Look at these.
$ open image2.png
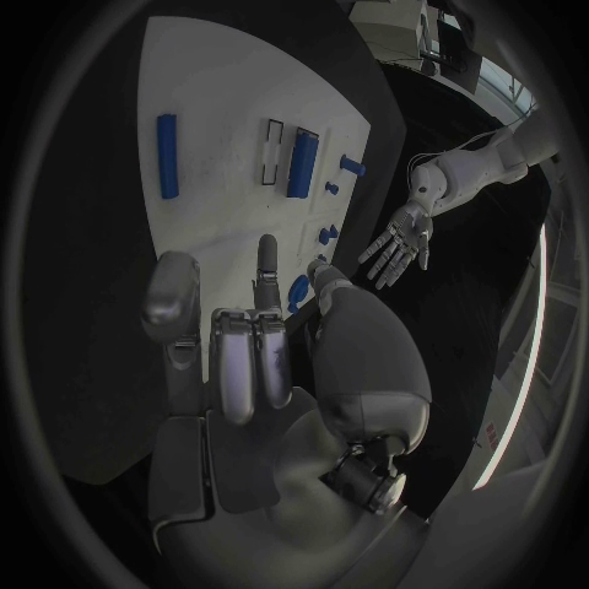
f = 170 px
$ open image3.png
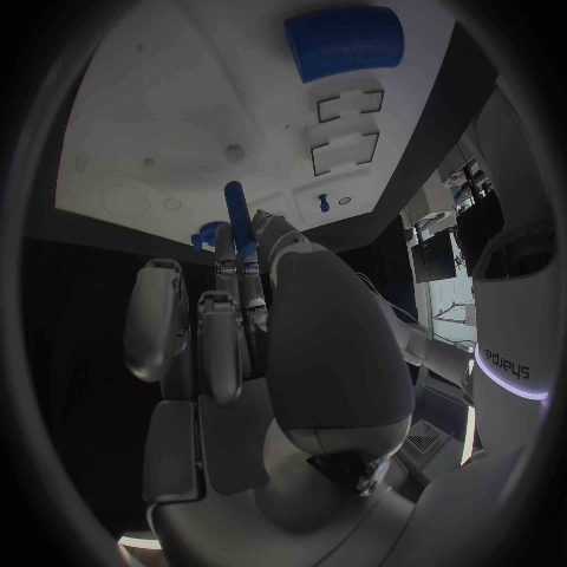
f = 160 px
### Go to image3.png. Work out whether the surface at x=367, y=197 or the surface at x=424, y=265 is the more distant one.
The surface at x=424, y=265

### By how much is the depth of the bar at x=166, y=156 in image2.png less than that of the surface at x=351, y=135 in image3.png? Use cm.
3.0cm

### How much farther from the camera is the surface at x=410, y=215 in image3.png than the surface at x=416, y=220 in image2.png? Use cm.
100.1cm

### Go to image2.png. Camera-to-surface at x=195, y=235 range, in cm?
14.4cm

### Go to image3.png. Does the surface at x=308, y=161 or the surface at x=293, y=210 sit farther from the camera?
The surface at x=293, y=210

